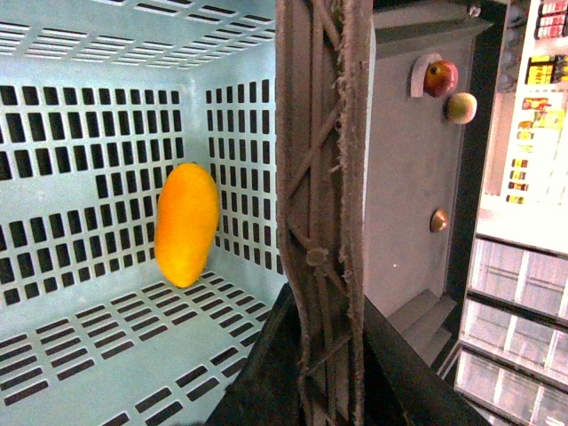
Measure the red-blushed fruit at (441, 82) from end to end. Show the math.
Physical span ~ 7.6 cm
Endpoints: (441, 60), (441, 96)
Span in the image = 96 - 60 = 36 px
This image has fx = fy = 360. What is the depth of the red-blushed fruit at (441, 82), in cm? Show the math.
Depth = focal length * physical span / span in the image = 360 * 7.6 / 36 = 76.0 cm
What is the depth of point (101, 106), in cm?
28.7
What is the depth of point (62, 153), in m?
0.283
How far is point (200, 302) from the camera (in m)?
0.324
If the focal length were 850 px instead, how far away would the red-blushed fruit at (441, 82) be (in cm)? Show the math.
Depth = focal length * physical span / span in the image = 850 * 7.6 / 36 = 179.4 cm
